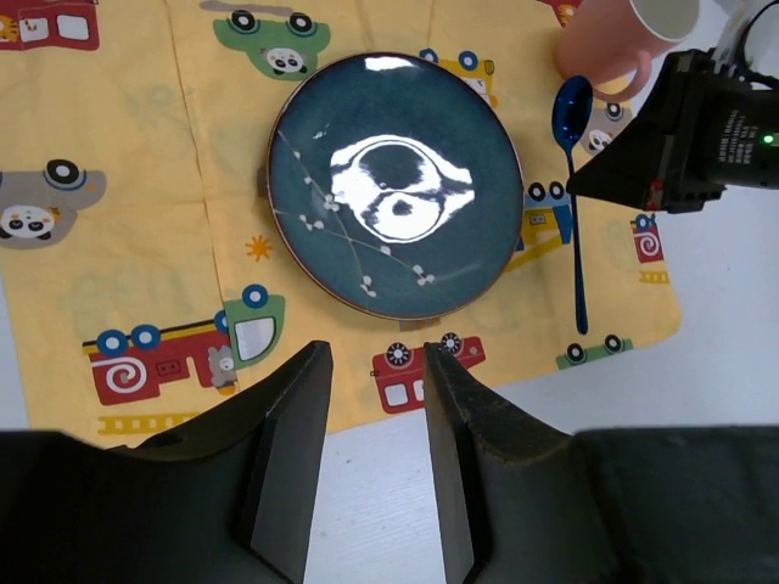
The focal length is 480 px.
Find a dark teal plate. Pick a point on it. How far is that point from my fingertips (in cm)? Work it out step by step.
Where the fingertips would meet: pixel (374, 350), depth ≈ 14.9 cm
Dark teal plate: pixel (396, 175), depth ≈ 39.2 cm
Ahead = object depth − fingertip depth = 39.2 − 14.9 = 24.3 cm
Right of the fingertips ≈ 0.8 cm
Down from the fingertips ≈ -11.7 cm
Straight-line distance = √(ahead² + right² + down²) = √(24.3² + 0.8² + (-11.7)²) = 27.0 cm
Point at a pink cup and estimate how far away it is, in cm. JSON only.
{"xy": [612, 39], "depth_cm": 39.7}
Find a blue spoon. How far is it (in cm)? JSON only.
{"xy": [572, 110], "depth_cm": 38.6}
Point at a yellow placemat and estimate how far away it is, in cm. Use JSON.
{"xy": [152, 94], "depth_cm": 34.1}
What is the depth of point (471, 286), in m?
0.387
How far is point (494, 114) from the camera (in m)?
0.403
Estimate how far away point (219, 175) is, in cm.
35.0
